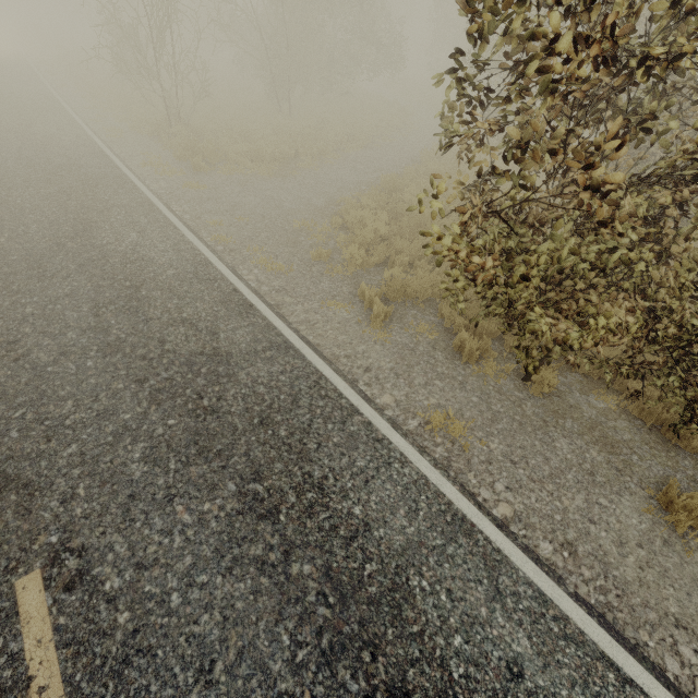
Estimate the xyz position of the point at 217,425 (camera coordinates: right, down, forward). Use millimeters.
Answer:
(-1608, 941, 4270)

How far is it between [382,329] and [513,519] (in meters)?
3.52

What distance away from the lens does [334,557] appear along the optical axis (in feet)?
10.9

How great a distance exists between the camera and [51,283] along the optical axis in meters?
6.03

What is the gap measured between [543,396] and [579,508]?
1.77 metres

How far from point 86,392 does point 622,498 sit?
6.82 metres

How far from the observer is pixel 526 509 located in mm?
4078

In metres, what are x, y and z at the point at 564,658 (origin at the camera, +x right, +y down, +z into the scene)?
(1.83, 2.63, 2.97)

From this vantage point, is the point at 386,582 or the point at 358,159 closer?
the point at 386,582

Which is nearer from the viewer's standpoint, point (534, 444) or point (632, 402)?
point (534, 444)

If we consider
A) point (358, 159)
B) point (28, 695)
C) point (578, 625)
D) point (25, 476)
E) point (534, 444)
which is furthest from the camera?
point (358, 159)

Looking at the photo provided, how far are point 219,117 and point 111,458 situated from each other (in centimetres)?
1892

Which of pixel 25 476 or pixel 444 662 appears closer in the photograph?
pixel 444 662

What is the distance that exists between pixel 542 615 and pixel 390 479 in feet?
5.89

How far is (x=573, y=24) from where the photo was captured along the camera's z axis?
178 cm

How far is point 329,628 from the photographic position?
115 inches

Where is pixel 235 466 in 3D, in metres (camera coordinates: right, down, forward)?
(-1.28, 1.31, 3.91)

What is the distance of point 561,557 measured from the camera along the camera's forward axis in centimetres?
371

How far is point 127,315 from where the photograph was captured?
221 inches

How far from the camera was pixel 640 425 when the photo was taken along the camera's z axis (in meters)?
5.21

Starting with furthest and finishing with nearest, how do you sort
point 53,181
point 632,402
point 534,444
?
1. point 53,181
2. point 632,402
3. point 534,444

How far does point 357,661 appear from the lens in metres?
2.79
